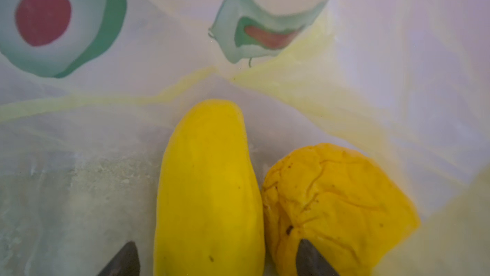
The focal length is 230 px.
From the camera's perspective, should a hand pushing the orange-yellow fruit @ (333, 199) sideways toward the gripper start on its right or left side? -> Right.
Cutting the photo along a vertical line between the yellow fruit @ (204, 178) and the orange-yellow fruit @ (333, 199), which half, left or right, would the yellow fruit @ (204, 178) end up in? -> Left.
